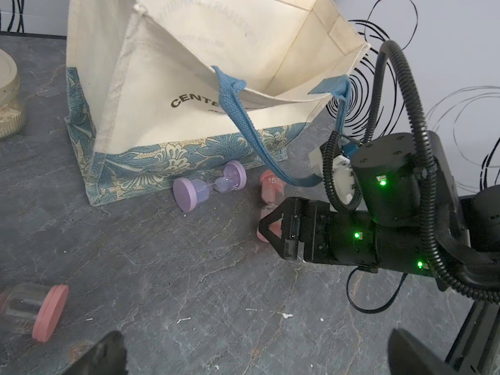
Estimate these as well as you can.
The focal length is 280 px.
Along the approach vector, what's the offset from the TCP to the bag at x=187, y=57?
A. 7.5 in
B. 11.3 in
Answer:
A
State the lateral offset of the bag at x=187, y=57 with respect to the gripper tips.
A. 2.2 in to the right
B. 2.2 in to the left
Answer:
B
